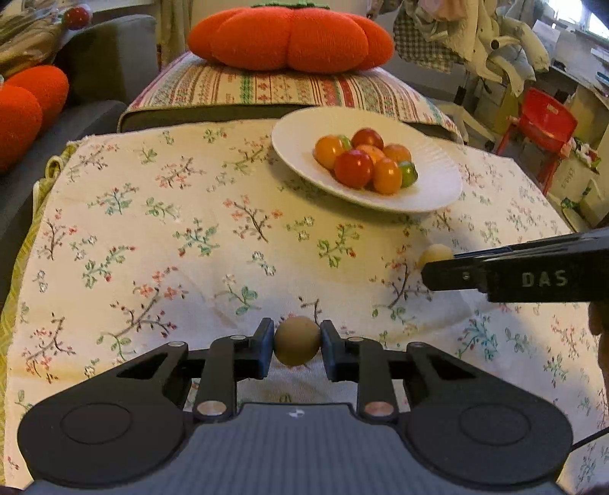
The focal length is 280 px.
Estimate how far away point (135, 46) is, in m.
0.37
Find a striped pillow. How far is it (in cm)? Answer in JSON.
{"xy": [236, 87], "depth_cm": 34.4}
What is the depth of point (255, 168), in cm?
29.6
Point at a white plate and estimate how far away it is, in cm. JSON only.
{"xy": [297, 141], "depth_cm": 28.8}
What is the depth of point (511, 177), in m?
0.40
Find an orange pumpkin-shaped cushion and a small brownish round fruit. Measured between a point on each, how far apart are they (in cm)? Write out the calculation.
Orange pumpkin-shaped cushion: at (289, 35), depth: about 30.5 cm
Small brownish round fruit: at (297, 339), depth: about 13.5 cm
Offset in the image plane: about 35.3 cm
Depth offset = 30.5 - 13.5 = 17.0 cm
Straight-line distance = sqrt(offset in the image plane^2 + depth offset^2) = sqrt(35.3^2 + 17.0^2) = 39.2 cm
